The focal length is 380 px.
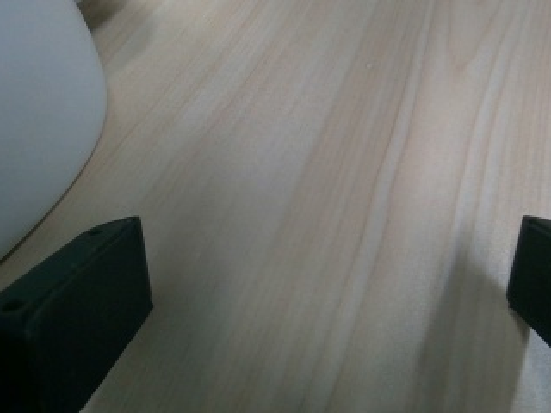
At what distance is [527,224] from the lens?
0.073 m

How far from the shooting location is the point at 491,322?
0.093m

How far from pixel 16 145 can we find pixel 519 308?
0.128 meters

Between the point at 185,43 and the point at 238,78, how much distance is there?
2.7 centimetres

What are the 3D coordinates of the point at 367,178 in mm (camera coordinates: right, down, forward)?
(28, -9, 113)

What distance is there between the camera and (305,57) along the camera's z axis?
13.7 centimetres

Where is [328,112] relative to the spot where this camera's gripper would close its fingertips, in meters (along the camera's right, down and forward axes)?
(0.003, -0.039, 0.012)

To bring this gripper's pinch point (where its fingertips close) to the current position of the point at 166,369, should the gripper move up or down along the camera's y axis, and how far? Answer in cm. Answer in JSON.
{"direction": "down", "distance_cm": 3.1}

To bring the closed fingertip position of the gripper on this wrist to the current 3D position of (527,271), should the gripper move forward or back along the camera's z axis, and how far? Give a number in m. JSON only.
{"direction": "back", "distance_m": 0.039}

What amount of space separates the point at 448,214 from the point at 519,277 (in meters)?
0.031

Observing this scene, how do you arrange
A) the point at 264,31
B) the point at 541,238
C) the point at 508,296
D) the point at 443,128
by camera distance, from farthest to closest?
1. the point at 264,31
2. the point at 443,128
3. the point at 508,296
4. the point at 541,238

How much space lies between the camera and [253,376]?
3.49 inches

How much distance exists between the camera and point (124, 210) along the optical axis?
11.0 centimetres

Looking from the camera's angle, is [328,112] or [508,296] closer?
[508,296]

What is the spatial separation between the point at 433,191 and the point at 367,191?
2.0 cm

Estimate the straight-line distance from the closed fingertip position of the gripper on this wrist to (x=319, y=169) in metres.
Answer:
0.019

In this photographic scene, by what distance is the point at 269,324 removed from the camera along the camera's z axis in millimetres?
94

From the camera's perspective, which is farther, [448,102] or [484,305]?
[448,102]

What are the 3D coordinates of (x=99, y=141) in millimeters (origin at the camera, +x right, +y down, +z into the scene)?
(-56, -21, 121)

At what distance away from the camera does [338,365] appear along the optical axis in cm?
8.9

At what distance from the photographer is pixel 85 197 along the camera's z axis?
0.368ft

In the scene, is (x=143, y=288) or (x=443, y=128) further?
(x=443, y=128)

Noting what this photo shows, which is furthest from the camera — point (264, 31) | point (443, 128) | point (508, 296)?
point (264, 31)

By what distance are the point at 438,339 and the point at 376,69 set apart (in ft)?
0.305

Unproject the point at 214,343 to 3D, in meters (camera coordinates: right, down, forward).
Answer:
(-0.015, 0.034, 0.092)

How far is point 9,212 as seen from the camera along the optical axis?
0.096m

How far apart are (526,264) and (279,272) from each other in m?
0.057
